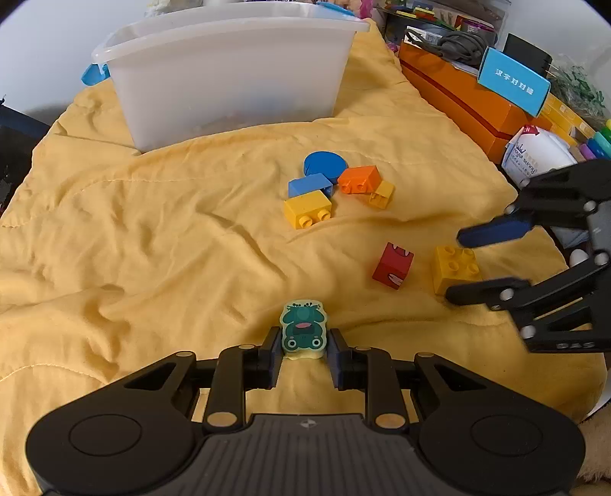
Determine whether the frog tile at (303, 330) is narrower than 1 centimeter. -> No.
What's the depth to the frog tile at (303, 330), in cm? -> ~13.8 centimeters.
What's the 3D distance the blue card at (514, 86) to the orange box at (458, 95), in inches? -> ~4.1 inches.
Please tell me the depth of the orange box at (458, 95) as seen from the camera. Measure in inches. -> ~12.6 inches.
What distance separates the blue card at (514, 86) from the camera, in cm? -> ~22.7 centimeters.
